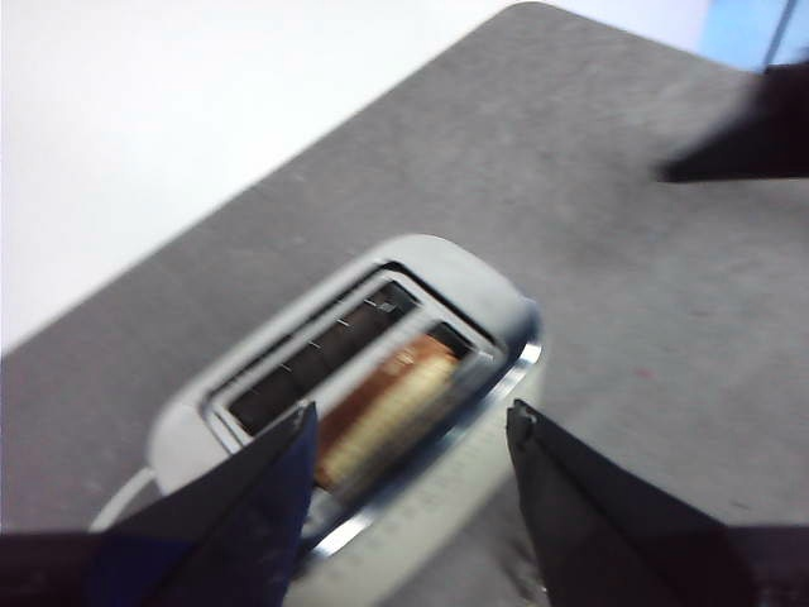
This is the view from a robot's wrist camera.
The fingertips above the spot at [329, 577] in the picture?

yes

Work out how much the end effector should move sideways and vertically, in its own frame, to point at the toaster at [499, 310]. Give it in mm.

58 millimetres right, 67 millimetres down

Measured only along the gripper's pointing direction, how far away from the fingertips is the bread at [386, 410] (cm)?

17.5 centimetres

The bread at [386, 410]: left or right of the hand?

left

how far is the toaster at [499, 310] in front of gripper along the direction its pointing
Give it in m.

0.244 metres

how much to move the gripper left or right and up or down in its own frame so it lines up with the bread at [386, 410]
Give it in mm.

16 millimetres left, 102 millimetres down

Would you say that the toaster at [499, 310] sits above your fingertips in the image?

yes

